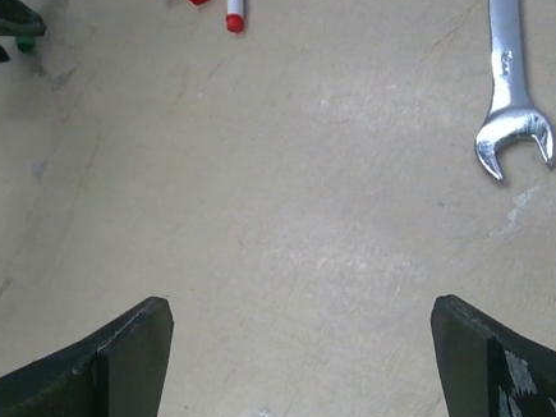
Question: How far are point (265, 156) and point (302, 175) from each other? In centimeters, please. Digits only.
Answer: 2.8

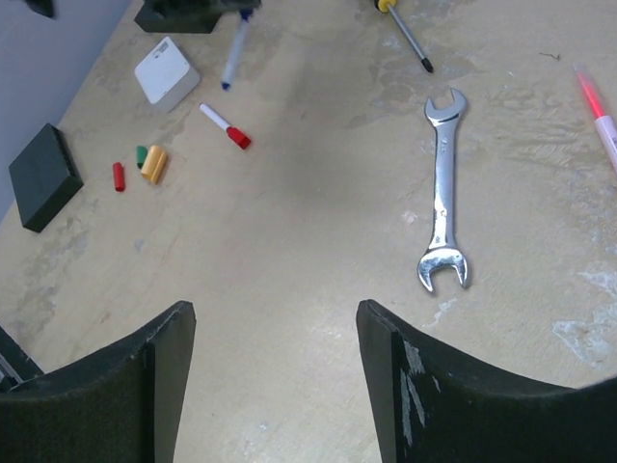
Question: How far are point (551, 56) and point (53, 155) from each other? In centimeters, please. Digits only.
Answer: 61.0

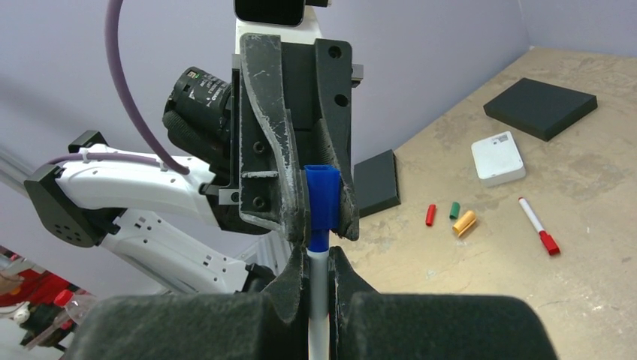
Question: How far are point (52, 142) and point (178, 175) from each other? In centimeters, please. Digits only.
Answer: 47.3

